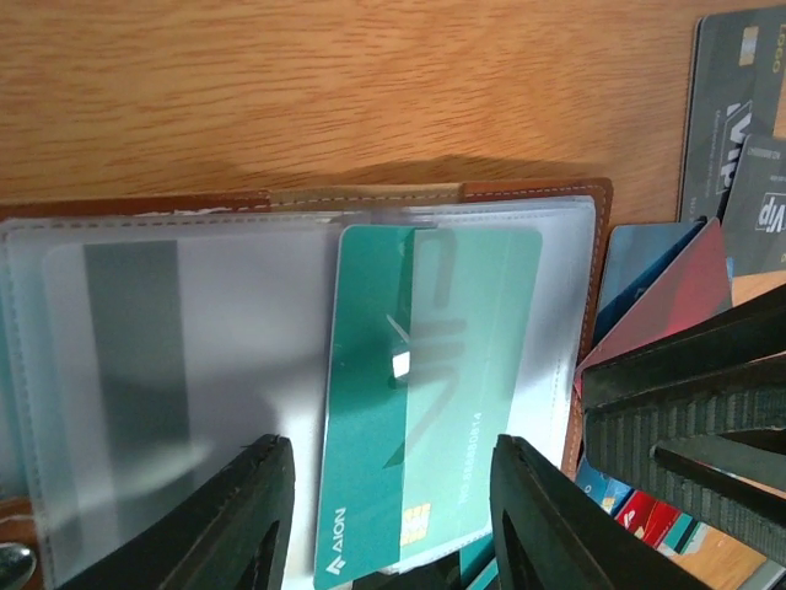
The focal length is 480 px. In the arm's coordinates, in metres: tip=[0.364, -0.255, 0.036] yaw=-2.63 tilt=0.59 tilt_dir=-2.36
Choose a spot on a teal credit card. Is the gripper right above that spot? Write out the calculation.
Teal credit card: at (432, 301)
Spot straight below the gripper: (364, 434)
Gap right in the picture ≈ 0.018 m
Gap up in the picture ≈ 0.028 m
Picture right, in the arm's axes = (cos(yaw), sin(yaw)) = (cos(-2.63), sin(-2.63)) = (-0.872, -0.490)
Picture up, in the arm's axes = (-sin(yaw), cos(yaw)) = (0.490, -0.872)
Move = gap right × picture right + gap up × picture up = 0.018 × (-0.872, -0.490) + 0.028 × (0.490, -0.872) = (-0.002, -0.033) m
New position = tip + move = (0.364, -0.255) + (-0.002, -0.033) = (0.362, -0.288) m
Distance to move = √((-0.002)² + (-0.033)²) = 0.033 m
Lined up (within 0.02 m)? 0.033 ≥ 0.02, so no
